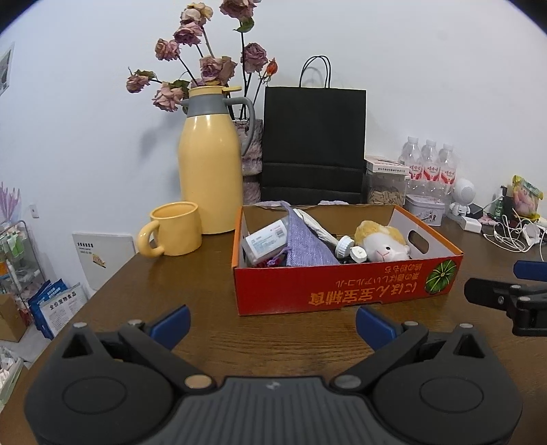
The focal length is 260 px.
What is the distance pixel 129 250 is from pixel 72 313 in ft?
2.004

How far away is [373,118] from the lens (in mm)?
618

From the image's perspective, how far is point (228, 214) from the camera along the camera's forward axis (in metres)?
0.525

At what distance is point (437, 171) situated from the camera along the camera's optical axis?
60.3 cm

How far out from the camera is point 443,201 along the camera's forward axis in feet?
2.097

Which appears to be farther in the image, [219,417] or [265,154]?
[265,154]

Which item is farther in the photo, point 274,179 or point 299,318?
point 274,179

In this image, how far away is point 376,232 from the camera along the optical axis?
1.262 feet

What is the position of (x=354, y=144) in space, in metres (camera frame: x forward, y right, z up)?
(0.557, 0.195, 0.248)

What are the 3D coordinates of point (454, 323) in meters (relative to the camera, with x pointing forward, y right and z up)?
(0.272, 0.248, -0.105)

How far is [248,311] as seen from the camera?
303 millimetres

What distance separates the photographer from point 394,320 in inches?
11.54

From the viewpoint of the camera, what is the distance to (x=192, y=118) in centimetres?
44.6

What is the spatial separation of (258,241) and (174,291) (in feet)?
0.481

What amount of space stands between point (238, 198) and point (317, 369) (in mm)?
399

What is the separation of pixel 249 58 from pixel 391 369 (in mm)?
582

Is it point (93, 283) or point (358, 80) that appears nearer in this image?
point (358, 80)

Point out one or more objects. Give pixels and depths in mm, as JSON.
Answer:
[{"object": "yellow mug", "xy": [172, 229], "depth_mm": 425}, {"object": "labelled white bottle", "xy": [265, 238], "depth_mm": 348}, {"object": "tall yellow thermos jug", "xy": [208, 171], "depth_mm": 475}, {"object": "red cardboard box", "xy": [345, 291], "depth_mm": 300}, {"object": "brown desk", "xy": [212, 339], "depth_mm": 274}, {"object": "black paper bag", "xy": [312, 143], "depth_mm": 583}]
